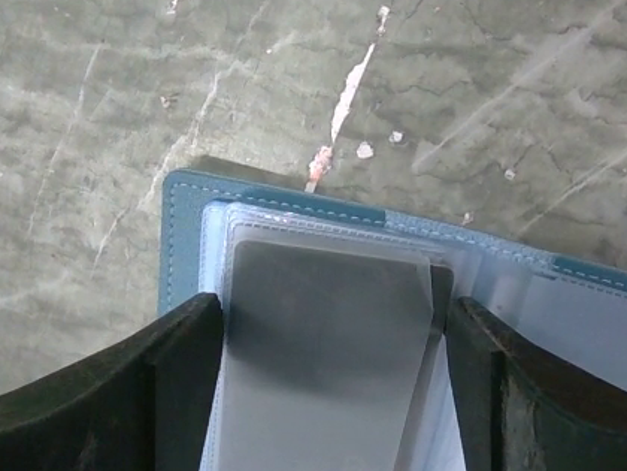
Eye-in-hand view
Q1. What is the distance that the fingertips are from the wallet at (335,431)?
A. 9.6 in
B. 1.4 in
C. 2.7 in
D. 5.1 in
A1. B

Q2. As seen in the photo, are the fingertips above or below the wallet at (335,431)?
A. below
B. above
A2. B

